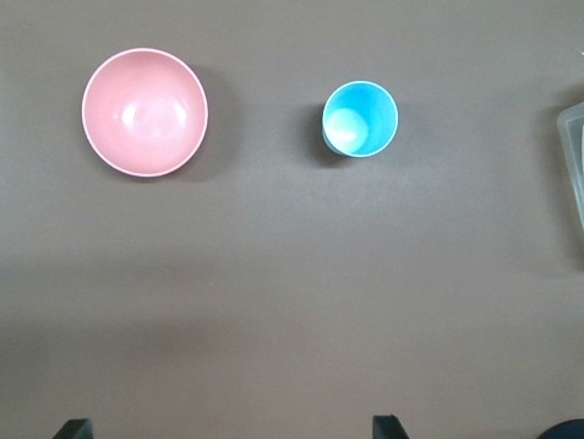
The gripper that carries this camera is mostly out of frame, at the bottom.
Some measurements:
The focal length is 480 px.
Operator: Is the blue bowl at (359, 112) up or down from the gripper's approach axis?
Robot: up
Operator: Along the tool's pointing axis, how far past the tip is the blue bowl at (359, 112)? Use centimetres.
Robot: 39.7 cm
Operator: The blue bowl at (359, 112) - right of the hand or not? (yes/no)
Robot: yes
